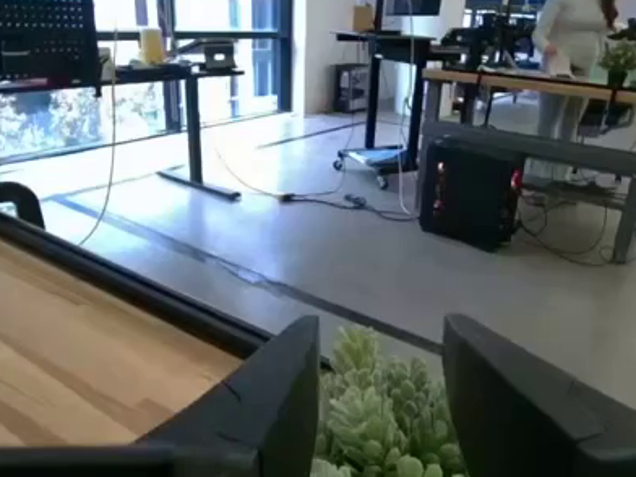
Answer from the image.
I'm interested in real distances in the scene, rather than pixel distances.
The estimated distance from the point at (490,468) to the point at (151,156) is 4.240 m.
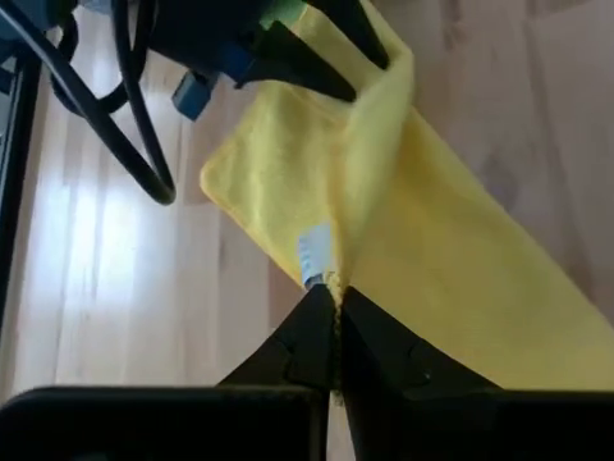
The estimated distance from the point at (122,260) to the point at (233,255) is 0.117 m.
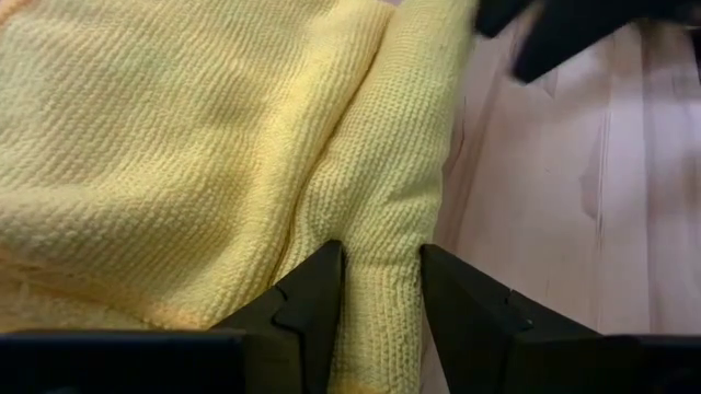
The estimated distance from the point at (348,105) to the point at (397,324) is 0.069 m.
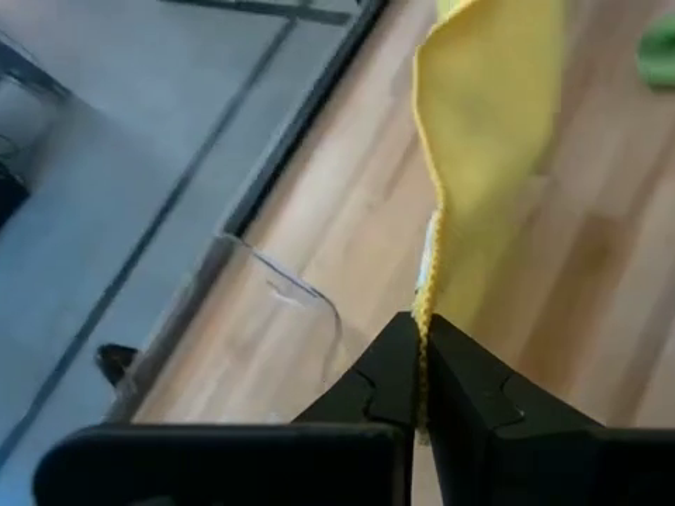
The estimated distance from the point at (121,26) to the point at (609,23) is 3.036 m.
